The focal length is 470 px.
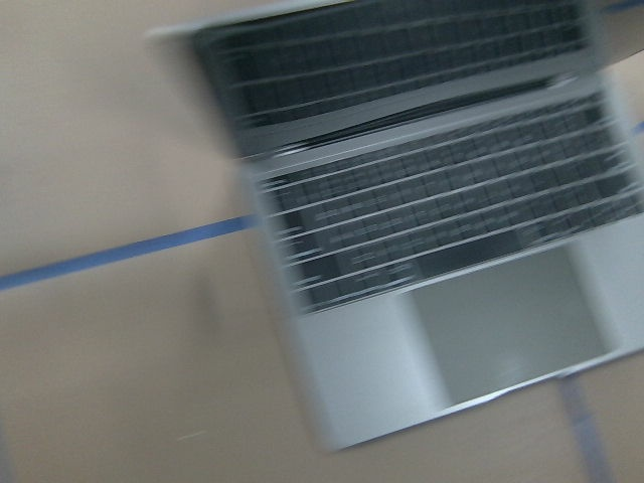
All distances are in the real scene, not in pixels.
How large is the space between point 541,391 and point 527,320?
0.05 meters

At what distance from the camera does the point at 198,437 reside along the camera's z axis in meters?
0.32

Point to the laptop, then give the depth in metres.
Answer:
(433, 231), 0.344 metres

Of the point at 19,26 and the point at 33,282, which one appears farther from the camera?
the point at 19,26

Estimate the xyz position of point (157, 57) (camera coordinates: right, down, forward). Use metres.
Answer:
(-0.124, -0.141, 0.353)

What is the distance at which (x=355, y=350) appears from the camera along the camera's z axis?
1.080ft

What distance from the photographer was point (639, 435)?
0.34 meters

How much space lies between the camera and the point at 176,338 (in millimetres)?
325

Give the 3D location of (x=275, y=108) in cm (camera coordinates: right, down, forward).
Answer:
(-3.3, -9.5, 32.8)

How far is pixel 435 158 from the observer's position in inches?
13.83

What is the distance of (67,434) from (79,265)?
0.11m

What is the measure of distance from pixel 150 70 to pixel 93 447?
27.0cm

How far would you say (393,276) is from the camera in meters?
0.34

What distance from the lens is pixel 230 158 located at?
34.7 cm

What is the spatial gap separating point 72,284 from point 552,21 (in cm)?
40.9

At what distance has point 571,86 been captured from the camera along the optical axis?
36.8 cm

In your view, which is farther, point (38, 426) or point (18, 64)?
point (18, 64)
